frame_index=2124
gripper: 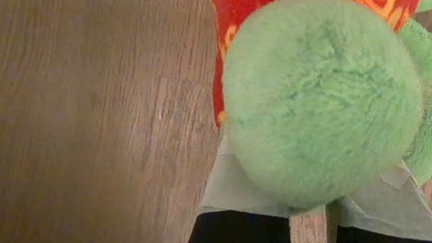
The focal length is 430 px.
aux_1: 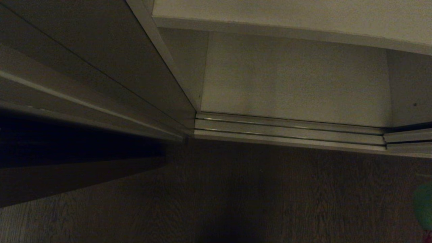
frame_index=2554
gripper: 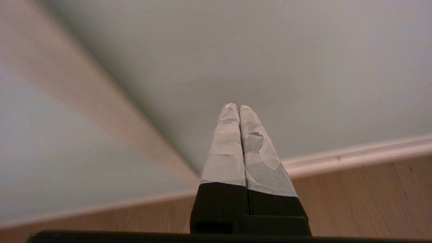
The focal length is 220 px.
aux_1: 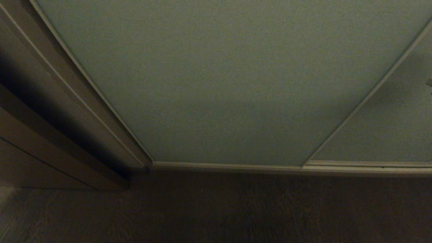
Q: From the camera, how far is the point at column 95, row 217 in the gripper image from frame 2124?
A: 61.2 cm
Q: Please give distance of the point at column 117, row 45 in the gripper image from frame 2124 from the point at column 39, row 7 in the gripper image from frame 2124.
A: 11.1 cm
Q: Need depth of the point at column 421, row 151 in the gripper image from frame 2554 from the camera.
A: 80.6 cm
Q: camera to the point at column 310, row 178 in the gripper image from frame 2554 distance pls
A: 79.9 cm
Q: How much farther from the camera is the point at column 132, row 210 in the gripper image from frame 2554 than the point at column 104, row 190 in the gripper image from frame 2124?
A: 15.7 cm
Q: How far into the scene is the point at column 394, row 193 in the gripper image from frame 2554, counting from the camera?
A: 76.8 cm
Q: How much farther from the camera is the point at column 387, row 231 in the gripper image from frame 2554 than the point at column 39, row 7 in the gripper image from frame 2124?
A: 14.3 cm
